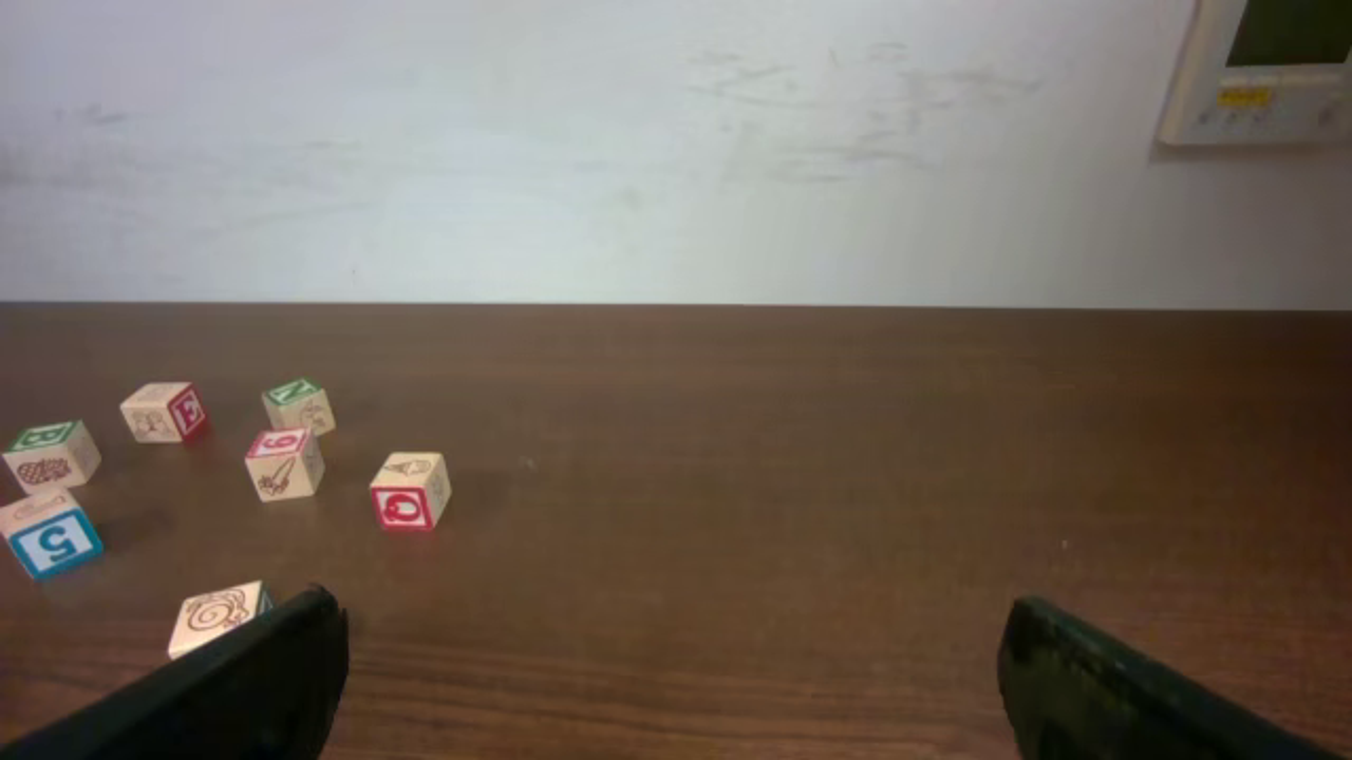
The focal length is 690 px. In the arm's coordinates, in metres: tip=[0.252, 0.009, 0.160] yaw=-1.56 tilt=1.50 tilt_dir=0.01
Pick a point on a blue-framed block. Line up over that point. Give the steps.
Blue-framed block: at (53, 545)
Spot straight below the gripper: below the image
Error right in the image ≈ -0.321 m
Error up in the image ≈ 0.193 m
Image right, in the arm's axes = (cos(yaw), sin(yaw)) = (cos(-1.56), sin(-1.56)) = (0.011, -1.000)
Image up, in the arm's axes = (-sin(yaw), cos(yaw)) = (1.000, 0.011)
Move = error right · image right + error up · image up = -0.321 · (0.011, -1.000) + 0.193 · (1.000, 0.011) = (0.189, 0.323) m
Target = tip + move = (0.252, 0.009) + (0.189, 0.323) = (0.441, 0.332) m
Length of the move = √(0.189² + 0.323²) = 0.374 m
Lined up already (within 0.02 m)? 0.374 ≥ 0.02, so no
